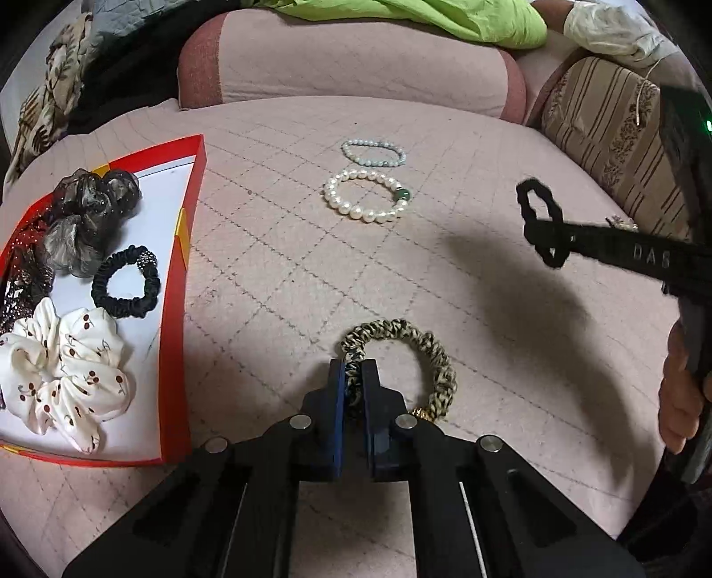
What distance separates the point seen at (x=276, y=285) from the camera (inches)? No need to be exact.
6
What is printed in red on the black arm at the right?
The letters "DAS", but they're light-coloured, not red.
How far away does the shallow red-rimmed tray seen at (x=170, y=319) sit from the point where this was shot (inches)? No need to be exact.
4
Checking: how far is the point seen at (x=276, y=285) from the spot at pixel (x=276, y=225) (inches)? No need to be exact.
2
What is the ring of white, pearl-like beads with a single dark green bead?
A beaded bracelet
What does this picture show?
A gripper reaches for a patterned hair tie on a pale pink quilted surface, with two beaded bracelets beyond it, a red-edged box of hair accessories on the left, and a hand-held tool holding a black hair tie on the right.
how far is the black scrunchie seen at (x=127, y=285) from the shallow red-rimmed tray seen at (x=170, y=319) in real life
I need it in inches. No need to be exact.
2
